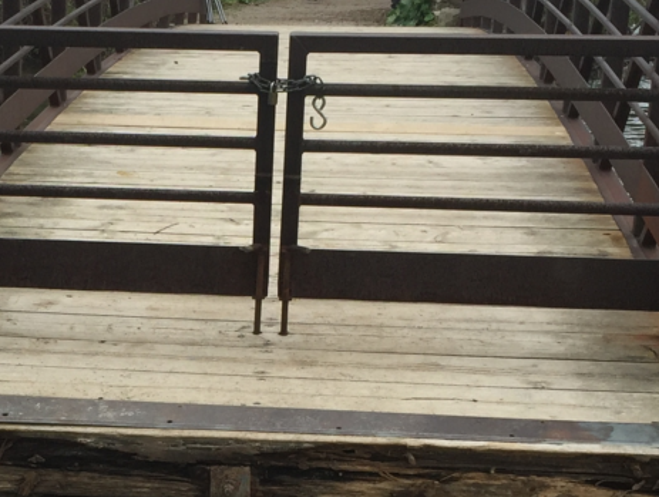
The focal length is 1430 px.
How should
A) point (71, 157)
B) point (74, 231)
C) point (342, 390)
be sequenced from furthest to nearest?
point (71, 157) → point (74, 231) → point (342, 390)

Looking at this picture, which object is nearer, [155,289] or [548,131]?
[155,289]

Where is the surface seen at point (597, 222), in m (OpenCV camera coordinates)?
(1.27, -0.12, 6.79)

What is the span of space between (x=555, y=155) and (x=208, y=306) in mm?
1533

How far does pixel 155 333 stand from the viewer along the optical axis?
17.8 feet

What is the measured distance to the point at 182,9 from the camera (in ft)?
43.4

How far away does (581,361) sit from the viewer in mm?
5319

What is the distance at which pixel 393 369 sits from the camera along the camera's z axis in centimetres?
518

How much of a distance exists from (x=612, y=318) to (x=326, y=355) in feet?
4.13

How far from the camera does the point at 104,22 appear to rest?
10253 millimetres

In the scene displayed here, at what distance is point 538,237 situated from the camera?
259 inches

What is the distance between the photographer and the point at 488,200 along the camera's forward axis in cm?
506

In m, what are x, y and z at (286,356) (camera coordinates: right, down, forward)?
(-0.16, 0.40, 5.24)

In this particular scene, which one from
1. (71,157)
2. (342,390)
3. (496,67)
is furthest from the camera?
(496,67)

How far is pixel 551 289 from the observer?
520 centimetres

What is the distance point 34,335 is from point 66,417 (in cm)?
80

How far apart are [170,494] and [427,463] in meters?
0.85

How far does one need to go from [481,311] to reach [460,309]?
9cm

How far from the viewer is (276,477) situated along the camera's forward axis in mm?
4626

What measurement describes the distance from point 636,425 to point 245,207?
8.70 feet

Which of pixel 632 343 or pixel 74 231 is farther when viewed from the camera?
pixel 74 231

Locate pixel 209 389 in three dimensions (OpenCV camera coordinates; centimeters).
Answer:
(-41, 49, 495)

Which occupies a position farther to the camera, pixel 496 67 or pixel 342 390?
pixel 496 67
